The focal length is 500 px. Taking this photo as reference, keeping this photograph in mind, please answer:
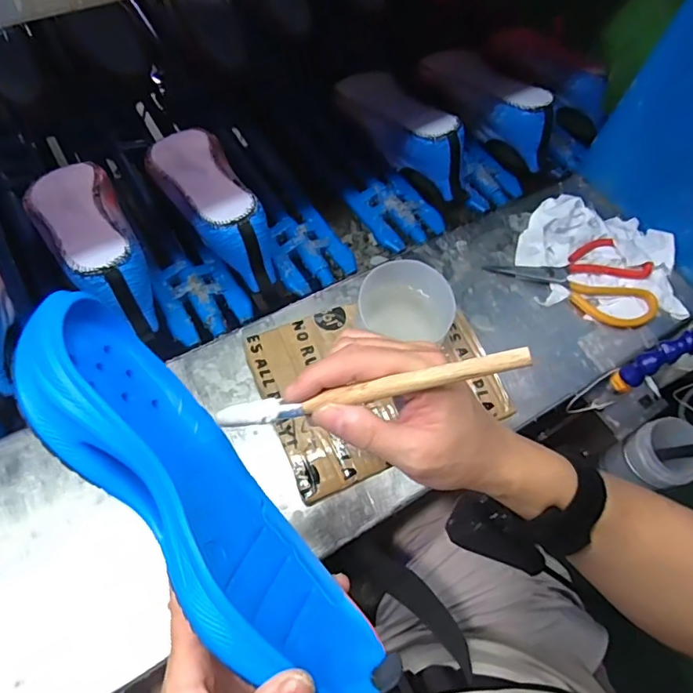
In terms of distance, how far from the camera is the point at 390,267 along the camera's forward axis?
1.603 feet

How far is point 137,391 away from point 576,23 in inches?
32.10

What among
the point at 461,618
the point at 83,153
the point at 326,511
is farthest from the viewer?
the point at 83,153

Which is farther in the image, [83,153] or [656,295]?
[83,153]

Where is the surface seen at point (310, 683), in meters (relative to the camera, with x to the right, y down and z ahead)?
(-0.017, 0.157, 0.234)

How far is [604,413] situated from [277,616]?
1.573 ft

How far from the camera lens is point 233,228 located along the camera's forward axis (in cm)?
51.4

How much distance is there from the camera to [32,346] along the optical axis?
0.865 feet

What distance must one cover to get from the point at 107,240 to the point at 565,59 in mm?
734

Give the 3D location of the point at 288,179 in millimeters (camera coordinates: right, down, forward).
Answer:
(-80, -233, 701)

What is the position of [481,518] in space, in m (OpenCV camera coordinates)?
(0.095, 0.121, 0.352)

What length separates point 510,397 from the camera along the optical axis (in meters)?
0.532

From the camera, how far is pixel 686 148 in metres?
0.578

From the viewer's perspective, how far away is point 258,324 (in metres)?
0.538

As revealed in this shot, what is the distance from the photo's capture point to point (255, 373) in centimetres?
50.1

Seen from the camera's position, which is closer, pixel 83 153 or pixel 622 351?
pixel 622 351

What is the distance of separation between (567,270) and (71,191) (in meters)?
0.584

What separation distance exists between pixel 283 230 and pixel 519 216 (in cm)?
30.6

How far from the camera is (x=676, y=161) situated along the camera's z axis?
0.595m

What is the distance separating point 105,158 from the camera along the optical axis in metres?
0.672

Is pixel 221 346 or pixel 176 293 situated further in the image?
pixel 176 293

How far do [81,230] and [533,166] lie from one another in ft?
1.926

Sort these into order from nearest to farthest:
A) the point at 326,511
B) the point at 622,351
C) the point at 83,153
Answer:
the point at 326,511
the point at 622,351
the point at 83,153
